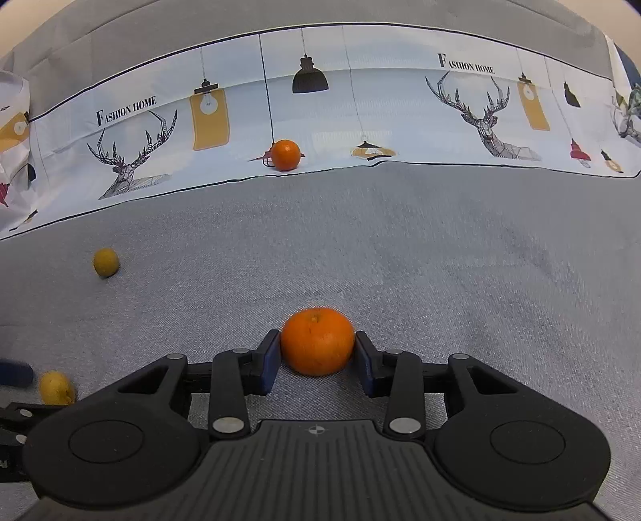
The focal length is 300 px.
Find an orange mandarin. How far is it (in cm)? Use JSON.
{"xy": [317, 347], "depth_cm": 12.1}
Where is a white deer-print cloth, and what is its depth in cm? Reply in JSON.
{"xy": [361, 120], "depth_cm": 42.7}
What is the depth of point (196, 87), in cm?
38.8
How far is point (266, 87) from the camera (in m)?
0.402
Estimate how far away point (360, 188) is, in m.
0.299
